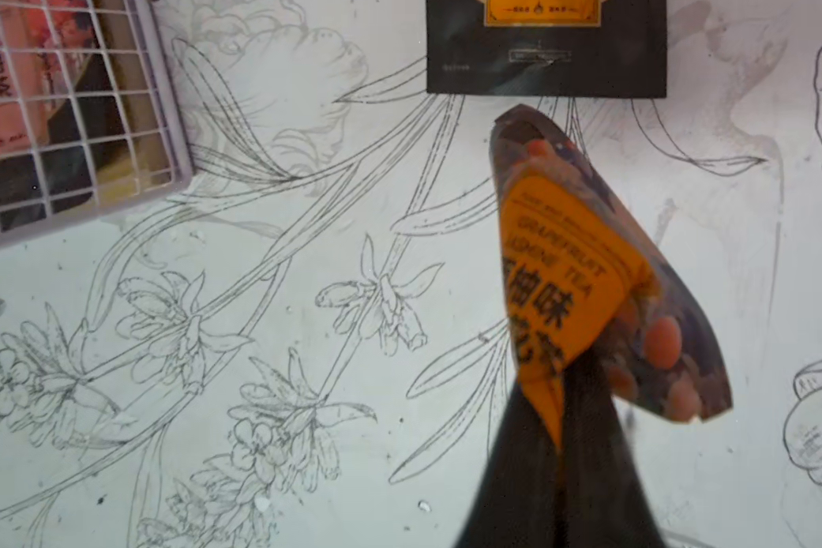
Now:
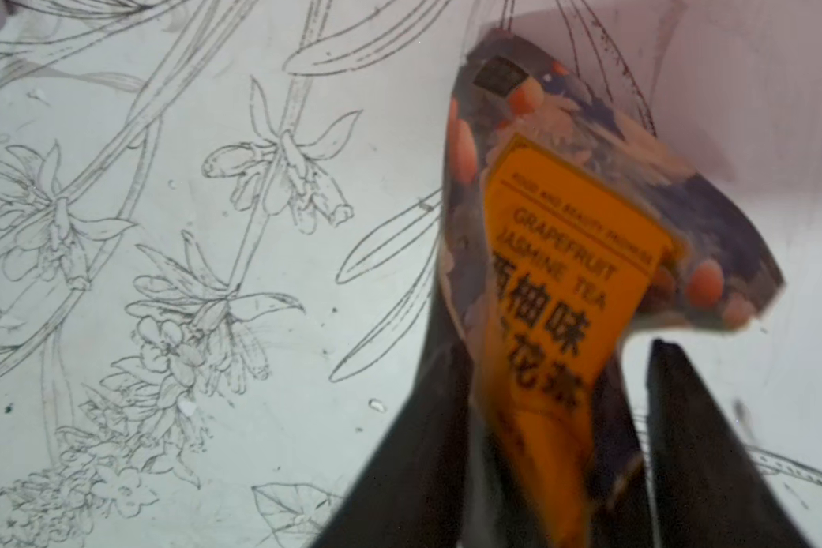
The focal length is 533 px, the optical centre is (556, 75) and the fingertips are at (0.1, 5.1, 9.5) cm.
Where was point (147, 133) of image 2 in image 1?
[277, 269]
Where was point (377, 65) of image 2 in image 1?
[460, 231]
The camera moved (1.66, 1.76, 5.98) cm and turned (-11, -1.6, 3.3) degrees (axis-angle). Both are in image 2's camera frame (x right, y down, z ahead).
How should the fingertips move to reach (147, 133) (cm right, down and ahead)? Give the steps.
Same point in image 1: (277, 269)
Lens distortion: small
Without the rotation = (277, 269) rotated by (11, 1.6, -3.3) degrees = (317, 172)
Parallax in x = 317 - 147 = 170 px
Pixels from centre = 317 - 556 = -239 px
Depth = (focal length · move right - pixels from centre · move ahead) / parallax = (533 · 1.66 - (-239) · 5.98) / 170 = (884.78 - (-1429.22)) / 170 = 2314 / 170 = 13.6 cm
Right of the camera = (x - centre x) · depth / focal length = (147 - 556) · 13.6 / 533 = -10.4 cm
Down from the camera = (y - centre y) · depth / focal length = (133 - 75) · 13.6 / 533 = 1.5 cm
Offset = (right, down, depth) - fingertips = (-10.4, 1.5, 13.6) - (0.1, 5.1, 9.5) = (-10.5, -3.6, 4.1) cm
Would closing now pinch that exact spot? no
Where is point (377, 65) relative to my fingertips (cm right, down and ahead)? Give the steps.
Same point in image 1: (460, 231)
Lens distortion: small
Without the rotation = (460, 231) rotated by (11, 1.6, -3.3) degrees = (484, 129)
Parallax in x = 484 - 377 = 107 px
Pixels from centre = 484 - 556 = -72 px
Depth = (focal length · move right - pixels from centre · move ahead) / parallax = (533 · 1.66 - (-72) · 5.98) / 107 = (884.78 - (-430.56)) / 107 = 1315.34 / 107 = 12.3 cm
Right of the camera = (x - centre x) · depth / focal length = (377 - 556) · 12.3 / 533 = -4.1 cm
Down from the camera = (y - centre y) · depth / focal length = (65 - 75) · 12.3 / 533 = -0.2 cm
Offset = (right, down, depth) - fingertips = (-4.1, -0.2, 12.3) - (0.1, 5.1, 9.5) = (-4.2, -5.3, 2.8) cm
Would closing now pinch that exact spot? no
